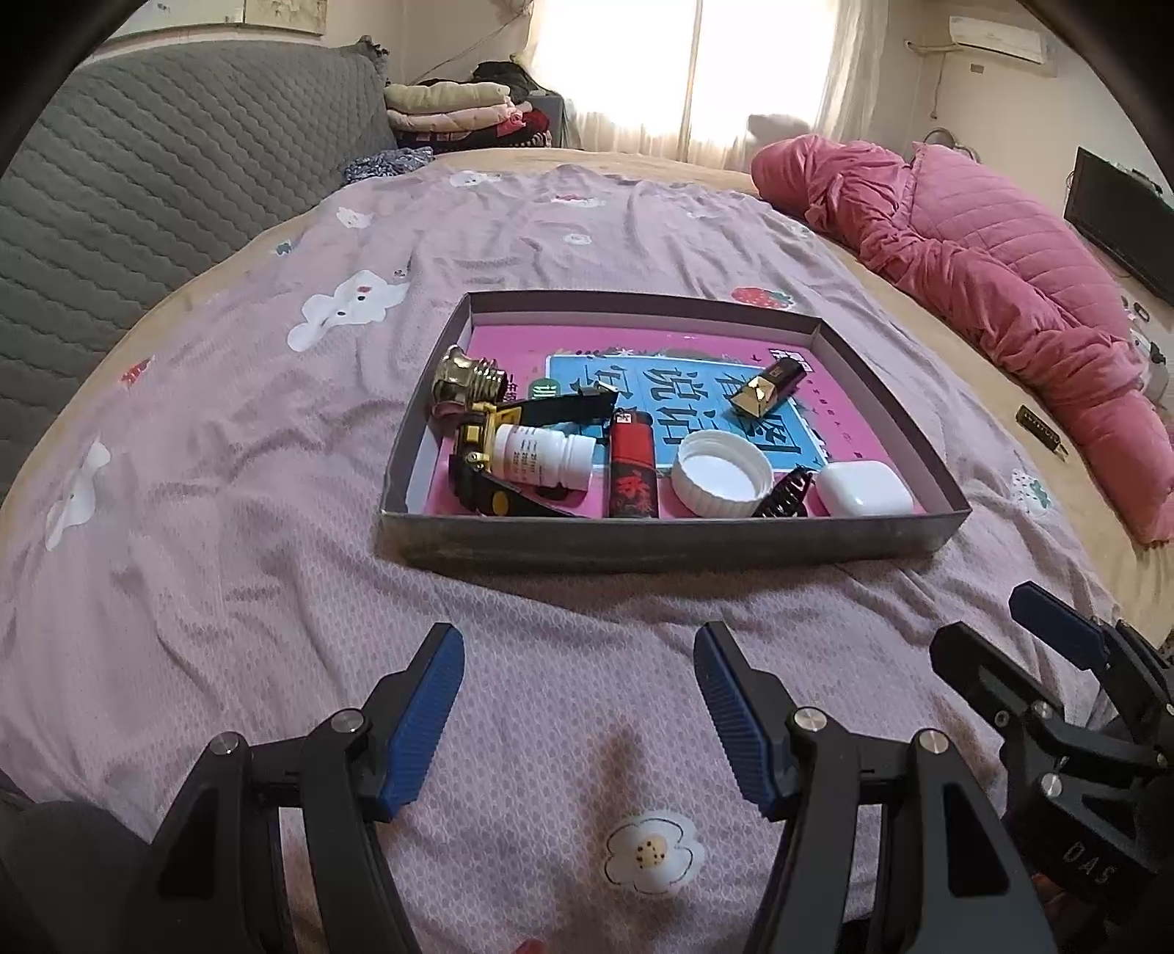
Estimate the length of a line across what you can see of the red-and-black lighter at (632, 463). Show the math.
Real size ≈ 2.2 cm
Edges: (610, 463), (654, 463)
Size in pixels = 654 − 610 = 44 px
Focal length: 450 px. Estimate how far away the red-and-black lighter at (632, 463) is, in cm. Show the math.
Distance = focal length × real size / size in pixels = 450 × 2.2 / 44 = 22.5 cm
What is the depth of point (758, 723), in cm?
7.5
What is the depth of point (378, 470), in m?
0.222
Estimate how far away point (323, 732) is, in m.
0.068
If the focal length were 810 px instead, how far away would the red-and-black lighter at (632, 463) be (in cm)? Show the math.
Distance = focal length × real size / size in pixels = 810 × 2.2 / 44 = 40.5 cm
